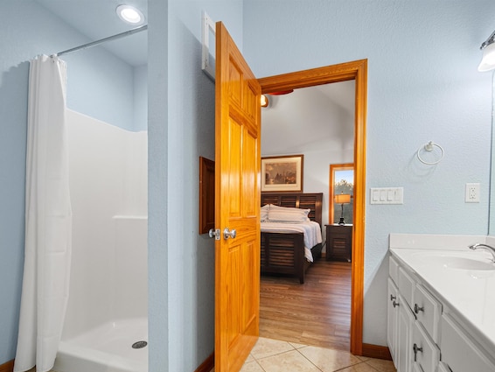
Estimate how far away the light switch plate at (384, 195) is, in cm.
173.3
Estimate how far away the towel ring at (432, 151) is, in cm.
165.7
